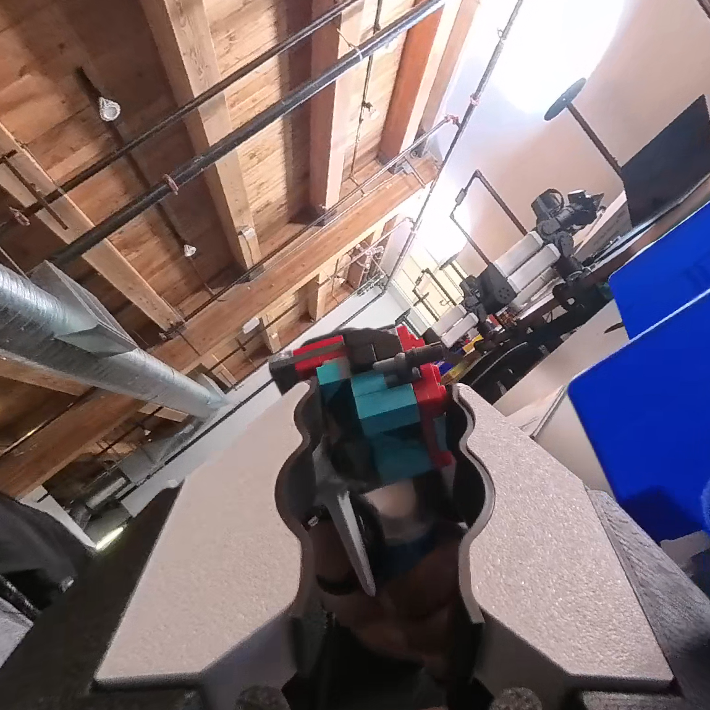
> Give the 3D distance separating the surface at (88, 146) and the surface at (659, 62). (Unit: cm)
about 396.4 cm
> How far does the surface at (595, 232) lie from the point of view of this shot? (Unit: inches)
about 71.2 in
